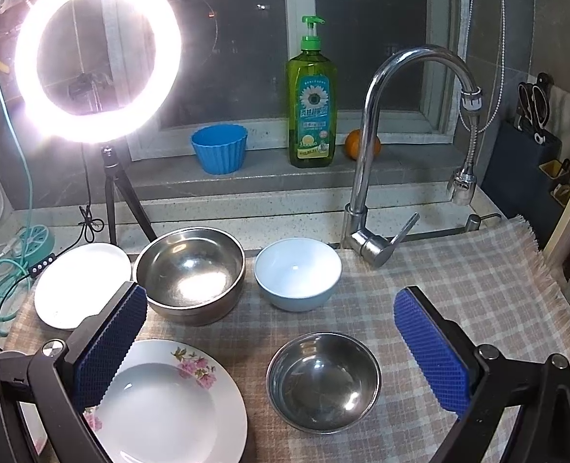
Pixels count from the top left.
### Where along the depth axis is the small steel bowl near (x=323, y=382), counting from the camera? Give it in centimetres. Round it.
30 cm

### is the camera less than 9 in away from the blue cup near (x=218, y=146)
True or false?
False

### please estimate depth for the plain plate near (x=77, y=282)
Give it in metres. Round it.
0.41 m

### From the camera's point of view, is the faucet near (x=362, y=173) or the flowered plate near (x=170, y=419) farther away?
The faucet

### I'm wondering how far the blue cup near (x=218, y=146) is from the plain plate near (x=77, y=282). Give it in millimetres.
345 mm

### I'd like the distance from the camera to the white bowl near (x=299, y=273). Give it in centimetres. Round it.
40 cm

